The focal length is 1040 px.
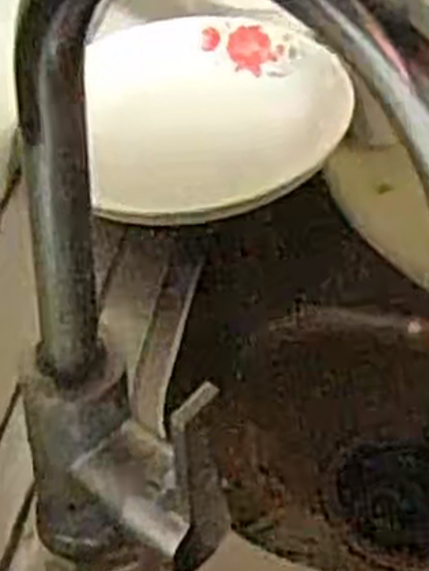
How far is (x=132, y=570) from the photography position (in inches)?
18.66

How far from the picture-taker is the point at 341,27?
0.722 ft

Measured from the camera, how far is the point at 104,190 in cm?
60.9

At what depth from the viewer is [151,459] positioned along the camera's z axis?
0.423 m

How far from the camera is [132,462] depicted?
422 mm

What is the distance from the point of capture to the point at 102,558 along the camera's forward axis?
47.5 cm

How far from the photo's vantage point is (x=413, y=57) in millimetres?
223

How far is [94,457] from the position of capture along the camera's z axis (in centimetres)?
42.1
